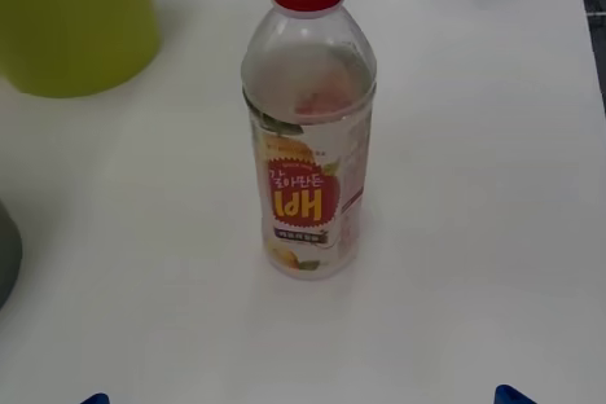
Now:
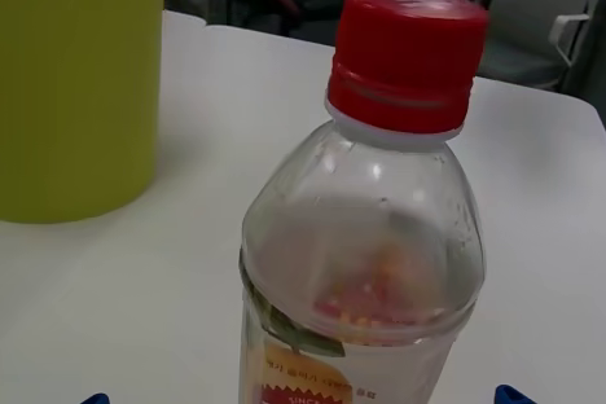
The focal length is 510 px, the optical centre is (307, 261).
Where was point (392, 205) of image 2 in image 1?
[315, 48]
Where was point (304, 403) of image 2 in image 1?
[291, 166]
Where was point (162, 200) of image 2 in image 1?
[170, 58]
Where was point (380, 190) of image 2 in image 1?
[307, 41]
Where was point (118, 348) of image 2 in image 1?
[170, 174]
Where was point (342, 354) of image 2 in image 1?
[302, 132]
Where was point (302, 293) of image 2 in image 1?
[277, 102]
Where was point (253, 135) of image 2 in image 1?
out of view
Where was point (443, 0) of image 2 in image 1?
out of view
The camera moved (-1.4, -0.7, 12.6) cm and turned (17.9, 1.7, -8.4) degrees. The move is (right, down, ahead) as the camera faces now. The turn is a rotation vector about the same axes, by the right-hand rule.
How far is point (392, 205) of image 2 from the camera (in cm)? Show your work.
Same point in image 1: (315, 48)
Lens distortion: small
Corrected for the turn = (315, 48) rotated by (-17.9, -1.7, 8.4) degrees = (317, 220)
Shift in x = 317 − 392 = -75 px
Pixels from centre = 317 − 307 = 10 px
Depth = (focal length × move right − pixels from centre × move ahead) / shift = (510 × (-1.4) − 10 × 12.6) / (-75) = (-714 − 126) / (-75) = -840 / (-75) = 11.2 cm
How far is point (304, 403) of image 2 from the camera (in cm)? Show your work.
Same point in image 1: (291, 166)
Lens distortion: small
Corrected for the turn = (291, 166) rotated by (-17.9, -1.7, 8.4) degrees = (278, 324)
Shift in y = 324 − 403 = -79 px
Pixels from centre = 324 − 261 = 63 px
Depth = (focal length × move down − pixels from centre × move ahead) / shift = (510 × (-0.7) − 63 × 12.6) / (-79) = (-357 − 793.8) / (-79) = -1150.8 / (-79) = 14.6 cm
